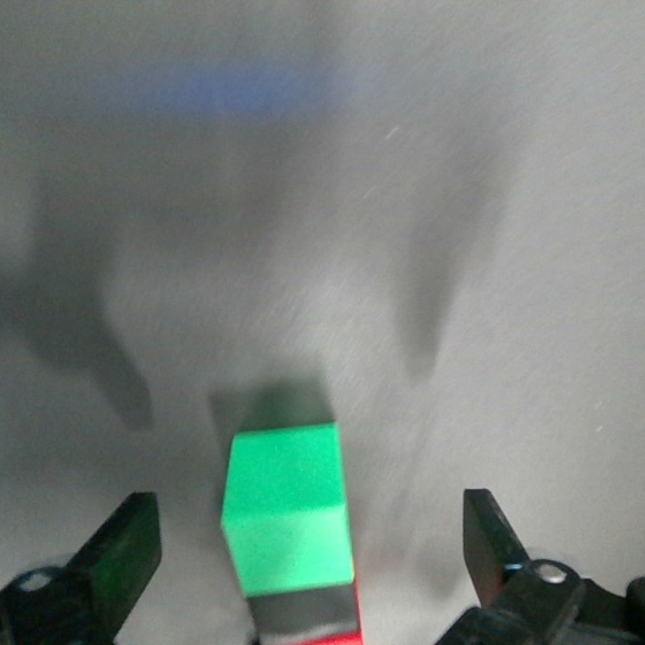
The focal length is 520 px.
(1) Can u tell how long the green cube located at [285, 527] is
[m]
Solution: 0.050
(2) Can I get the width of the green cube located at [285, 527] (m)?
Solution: 0.035
